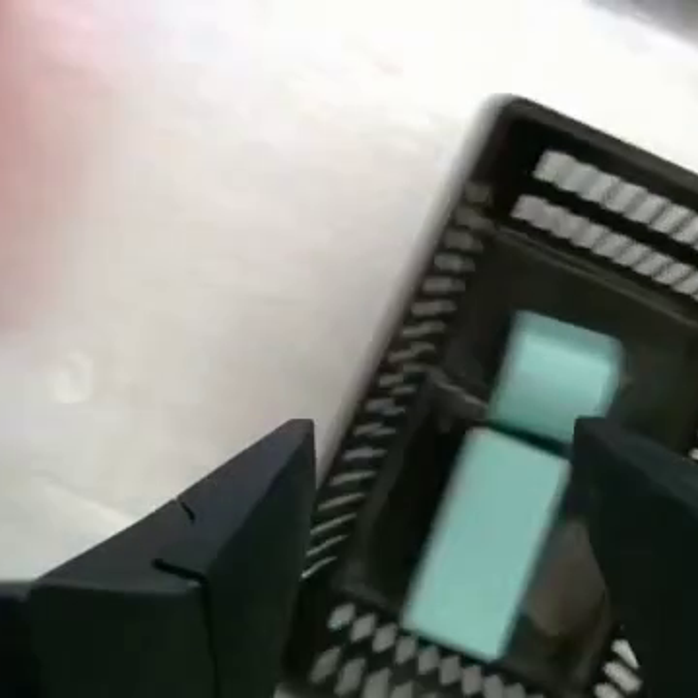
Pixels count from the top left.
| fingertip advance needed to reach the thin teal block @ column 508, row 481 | 6 centimetres |
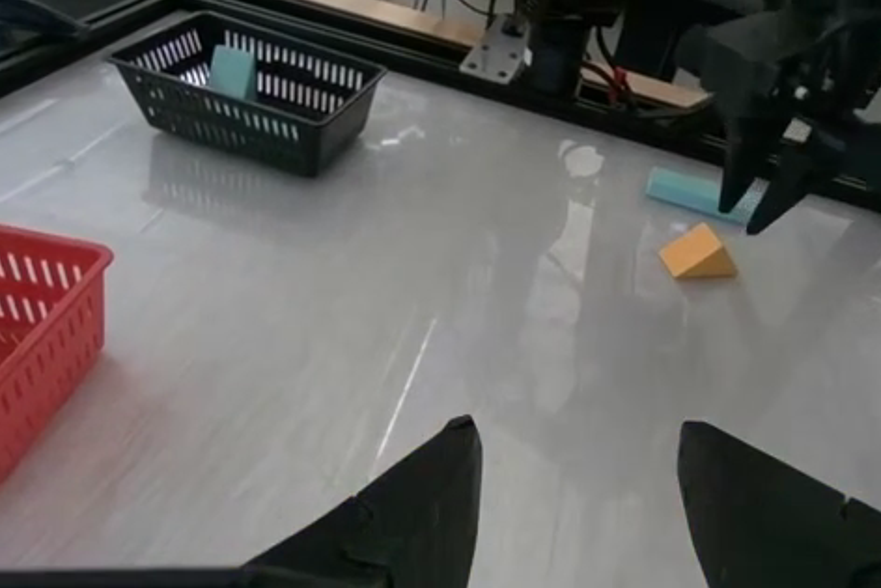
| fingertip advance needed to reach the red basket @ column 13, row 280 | 17 centimetres |
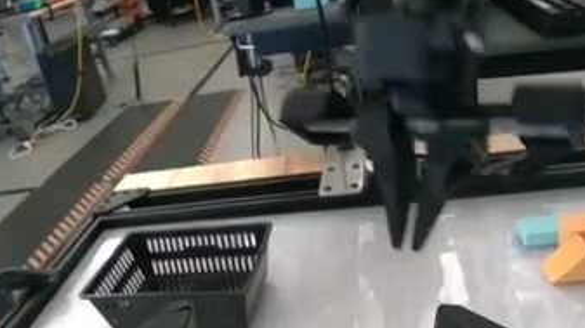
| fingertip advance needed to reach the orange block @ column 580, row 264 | 32 centimetres |
